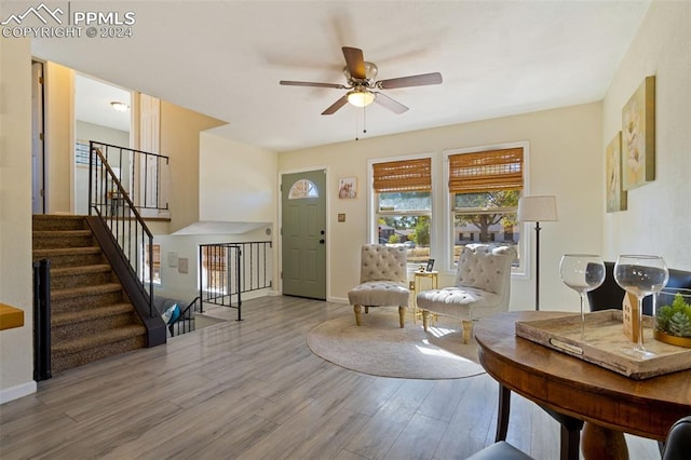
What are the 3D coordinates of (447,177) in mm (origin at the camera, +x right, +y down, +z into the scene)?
(1347, -691, 4219)

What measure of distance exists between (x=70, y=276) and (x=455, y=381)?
3613 millimetres

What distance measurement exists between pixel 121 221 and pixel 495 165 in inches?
210

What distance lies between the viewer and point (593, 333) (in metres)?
0.98

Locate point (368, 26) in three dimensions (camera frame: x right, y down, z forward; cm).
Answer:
(15, -135, 212)

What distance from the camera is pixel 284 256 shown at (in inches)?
222

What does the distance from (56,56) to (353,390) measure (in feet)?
11.3

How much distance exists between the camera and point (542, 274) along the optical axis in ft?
12.1

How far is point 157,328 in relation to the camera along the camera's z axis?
3.16 metres

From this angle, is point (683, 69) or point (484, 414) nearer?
point (683, 69)

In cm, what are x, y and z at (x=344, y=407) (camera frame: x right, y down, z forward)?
(0, 116, 209)

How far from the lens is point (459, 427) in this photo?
1892mm

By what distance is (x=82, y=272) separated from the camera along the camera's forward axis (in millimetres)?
3137

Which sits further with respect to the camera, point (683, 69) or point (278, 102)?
point (278, 102)

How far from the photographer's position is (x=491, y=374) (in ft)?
3.09

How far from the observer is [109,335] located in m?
2.89

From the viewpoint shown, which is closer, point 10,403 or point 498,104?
point 10,403

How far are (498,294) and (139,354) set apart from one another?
11.5ft

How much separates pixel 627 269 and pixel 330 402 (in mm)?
1869

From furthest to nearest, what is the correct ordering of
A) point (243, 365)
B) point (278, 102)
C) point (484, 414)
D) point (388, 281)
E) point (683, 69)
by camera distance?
point (388, 281), point (278, 102), point (243, 365), point (484, 414), point (683, 69)

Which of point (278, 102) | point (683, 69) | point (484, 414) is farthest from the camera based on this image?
point (278, 102)

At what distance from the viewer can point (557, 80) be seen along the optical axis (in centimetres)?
291

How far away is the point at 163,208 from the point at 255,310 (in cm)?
213
